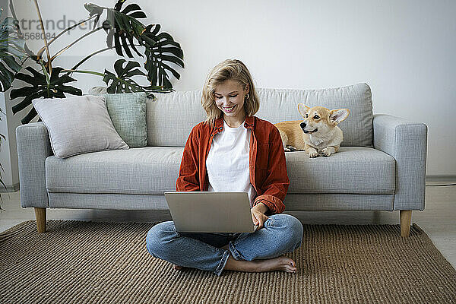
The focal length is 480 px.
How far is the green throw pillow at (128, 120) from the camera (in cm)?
285.9
